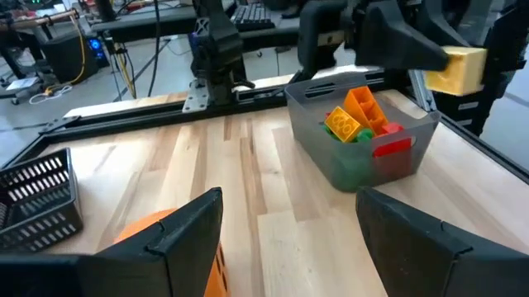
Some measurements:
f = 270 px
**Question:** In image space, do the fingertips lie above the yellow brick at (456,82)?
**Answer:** no

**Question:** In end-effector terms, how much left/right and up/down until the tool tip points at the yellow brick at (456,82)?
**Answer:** right: 13.1 cm, up: 3.6 cm

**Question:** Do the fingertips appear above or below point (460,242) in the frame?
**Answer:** above

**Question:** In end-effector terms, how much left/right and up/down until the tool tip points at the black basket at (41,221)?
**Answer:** left: 25.8 cm, down: 11.7 cm

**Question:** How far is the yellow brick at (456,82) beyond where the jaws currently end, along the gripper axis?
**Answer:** ~10.7 cm

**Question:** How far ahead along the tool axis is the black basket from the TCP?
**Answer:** ~15.0 cm

